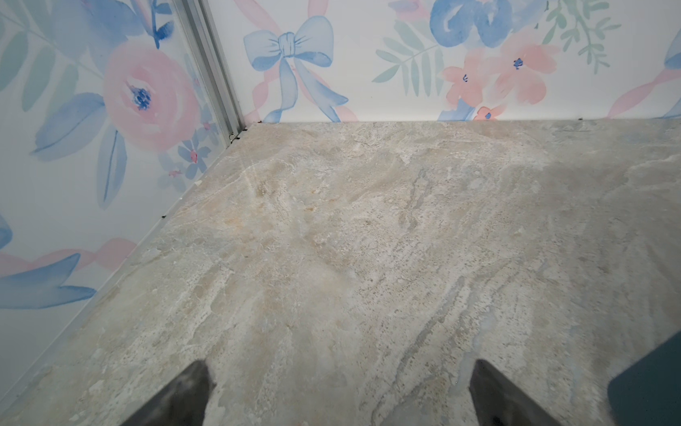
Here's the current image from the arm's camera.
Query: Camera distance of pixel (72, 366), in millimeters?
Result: 186 mm
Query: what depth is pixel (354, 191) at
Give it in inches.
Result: 11.7 in
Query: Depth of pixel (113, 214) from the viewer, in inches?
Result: 11.9 in
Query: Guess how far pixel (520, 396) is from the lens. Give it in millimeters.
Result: 74 mm
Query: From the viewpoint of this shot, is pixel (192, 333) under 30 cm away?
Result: yes
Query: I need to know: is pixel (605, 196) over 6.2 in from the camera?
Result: yes
